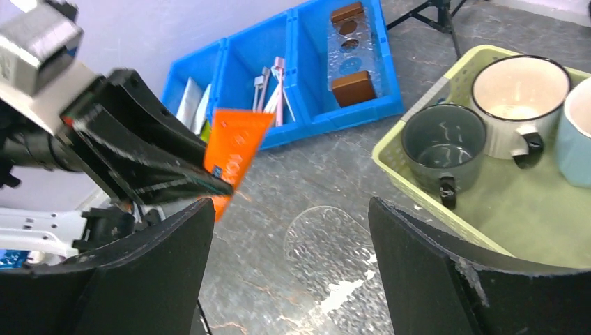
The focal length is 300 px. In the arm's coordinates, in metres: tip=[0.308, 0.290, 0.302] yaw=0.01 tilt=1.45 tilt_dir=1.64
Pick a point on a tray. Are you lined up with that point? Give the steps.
Tray: pixel (522, 214)
Going straight down, the gripper lands at: (390, 291)
Error right in the image ≈ 0.164 m
Error up in the image ≈ 0.072 m
Image right, in the arm's axes = (cos(yaw), sin(yaw)) = (cos(0.01), sin(0.01)) = (1.000, 0.010)
Image up, in the arm's axes = (-sin(yaw), cos(yaw)) = (-0.010, 1.000)
Move = error right * image right + error up * image up = 0.164 * (1.000, 0.010) + 0.072 * (-0.010, 1.000) = (0.163, 0.074) m
Target = tip + move = (0.308, 0.290) + (0.163, 0.074) = (0.471, 0.364) m
Length of the move = sqrt(0.163^2 + 0.074^2) = 0.179 m
Lined up (within 0.02 m)? 0.179 >= 0.02, so no
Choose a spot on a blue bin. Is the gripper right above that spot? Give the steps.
Blue bin: pixel (288, 36)
Going straight down, the gripper lands at: (390, 291)
Error right in the image ≈ -0.088 m
Error up in the image ≈ 0.404 m
Image right, in the arm's axes = (cos(yaw), sin(yaw)) = (cos(0.01), sin(0.01)) = (1.000, 0.010)
Image up, in the arm's axes = (-sin(yaw), cos(yaw)) = (-0.010, 1.000)
Move = error right * image right + error up * image up = -0.088 * (1.000, 0.010) + 0.404 * (-0.010, 1.000) = (-0.092, 0.403) m
Target = tip + move = (0.308, 0.290) + (-0.092, 0.403) = (0.216, 0.693) m
Length of the move = sqrt((-0.092)^2 + 0.403^2) = 0.413 m
Lined up (within 0.02 m)? 0.413 >= 0.02, so no
